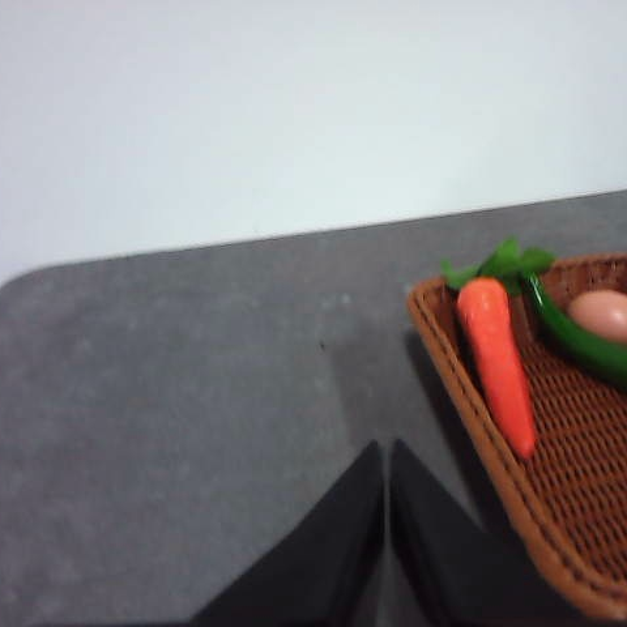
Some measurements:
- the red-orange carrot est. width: 1.1 in
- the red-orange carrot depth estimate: 16.5 in
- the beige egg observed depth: 17.0 in
